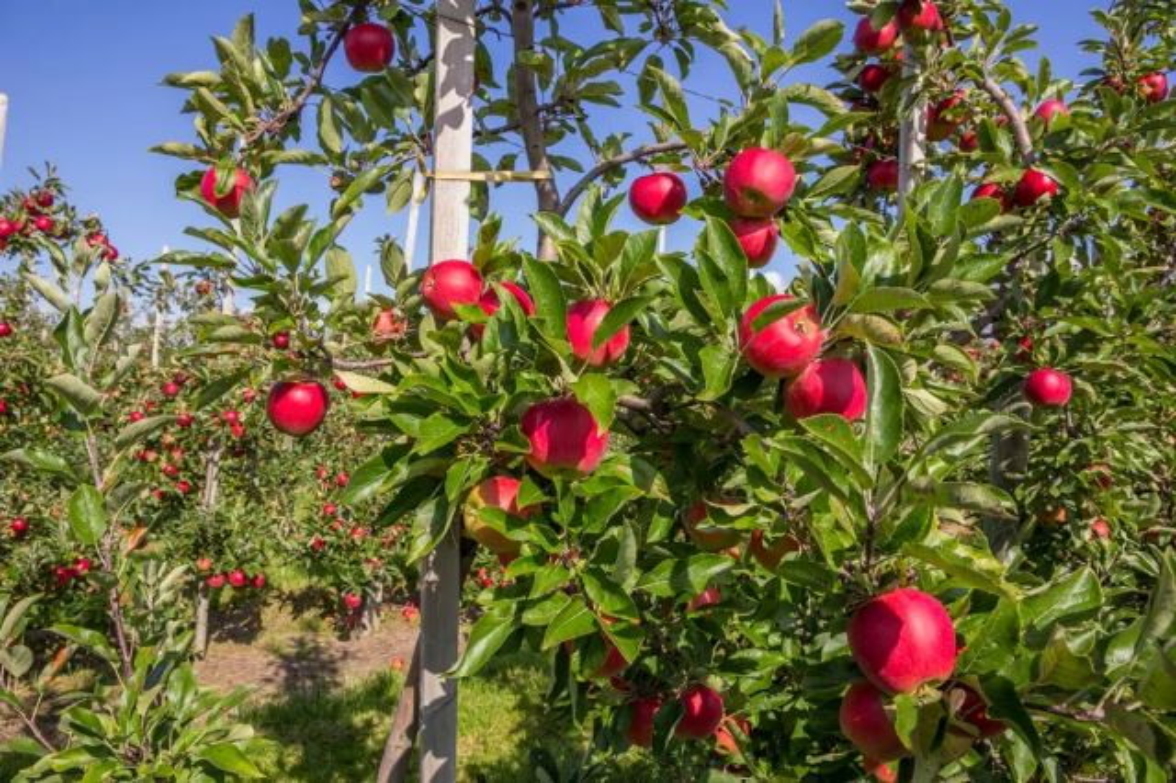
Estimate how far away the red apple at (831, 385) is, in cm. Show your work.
Endpoints: (784, 392), (867, 391)
True span ≈ 11.2 cm
Span in the image = √((867 - 784)² + (392 - 391)²) = 83 px
Focal length ≈ 760 px
Depth = focal length × true span / span in the image = 760 × 11.2 / 83 = 102.6 cm
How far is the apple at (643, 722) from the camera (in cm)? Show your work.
Endpoints: (646, 697), (640, 746)
True span ≈ 10.3 cm
Span in the image = √((646 - 640)² + (746 - 697)²) = 49 px
Depth = focal length × true span / span in the image = 760 × 10.3 / 49 = 159.8 cm
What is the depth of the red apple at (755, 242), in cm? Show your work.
Endpoints: (755, 218), (755, 268)
True span ≈ 8.5 cm
Span in the image = 268 - 218 = 50 px
Depth = focal length × true span / span in the image = 760 × 8.5 / 50 = 129.2 cm
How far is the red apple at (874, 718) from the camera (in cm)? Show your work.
Endpoints: (854, 683), (887, 761)
True span ≈ 10.3 cm
Span in the image = √((887 - 854)² + (761 - 683)²) = 85 px
Depth = focal length × true span / span in the image = 760 × 10.3 / 85 = 92.1 cm
